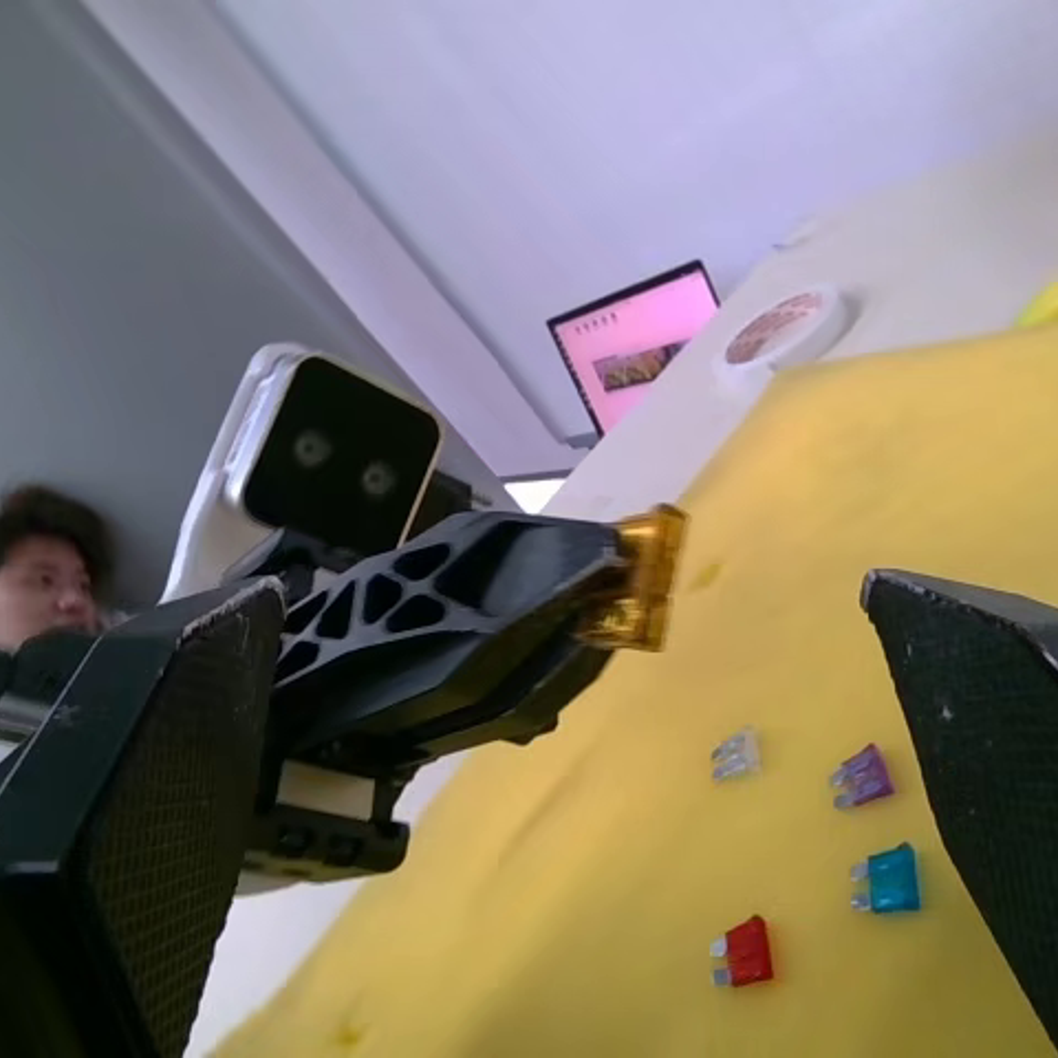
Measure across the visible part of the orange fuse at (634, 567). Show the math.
Real size ≈ 1.8 cm
Edges: (619, 650), (645, 511)
Apparent size = √((645 - 619)² + (650 - 511)²) = 141 px
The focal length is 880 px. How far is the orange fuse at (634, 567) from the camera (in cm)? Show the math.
Depth = focal length · real size / apparent size = 880 · 1.8 / 141 = 11.2 cm
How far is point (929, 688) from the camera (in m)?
0.092
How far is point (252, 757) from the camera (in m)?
0.091
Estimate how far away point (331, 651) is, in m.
0.134
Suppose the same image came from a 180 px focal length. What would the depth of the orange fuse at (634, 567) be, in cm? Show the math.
Depth = focal length · real size / apparent size = 180 · 1.8 / 141 = 2.3 cm
